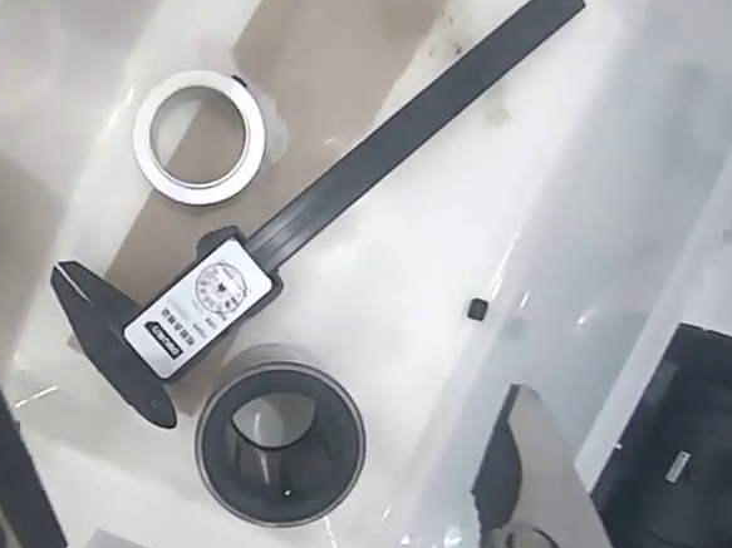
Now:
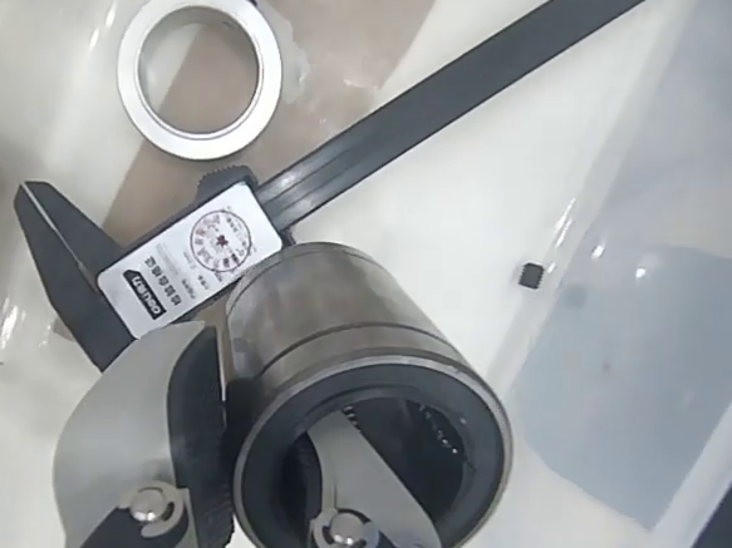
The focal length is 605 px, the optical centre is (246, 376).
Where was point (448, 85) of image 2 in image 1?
[402, 150]
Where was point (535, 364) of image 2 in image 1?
[481, 387]
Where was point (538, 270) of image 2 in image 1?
[483, 304]
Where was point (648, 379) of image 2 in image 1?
[562, 383]
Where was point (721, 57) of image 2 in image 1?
[629, 128]
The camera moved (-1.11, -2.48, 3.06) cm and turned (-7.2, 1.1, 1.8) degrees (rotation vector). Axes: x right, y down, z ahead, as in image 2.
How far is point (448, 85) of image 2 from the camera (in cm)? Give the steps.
In image 1: (402, 150)
Lens distortion: small
With the camera's turn undone = (402, 150) rotated by (7.2, -1.1, -1.8) degrees = (390, 55)
Disparity in x = 390 - 448 = -58 px
Pixels from centre = 390 - 246 = 144 px
Depth = (focal length * move right - pixels from centre * move ahead) / disparity = (605 * (-1.11) - 144 * 3.06) / (-58) = (-671.55 - 440.64) / (-58) = -1112.19 / (-58) = 19.2 cm
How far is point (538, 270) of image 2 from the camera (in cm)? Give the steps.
In image 1: (483, 304)
Lens distortion: small
With the camera's turn undone = (483, 304) rotated by (7.2, -1.1, -1.8) degrees = (472, 219)
Disparity in x = 472 - 538 = -66 px
Pixels from centre = 472 - 246 = 226 px
Depth = (focal length * move right - pixels from centre * move ahead) / disparity = (605 * (-1.11) - 226 * 3.06) / (-66) = (-671.55 - 691.56) / (-66) = -1363.11 / (-66) = 20.7 cm
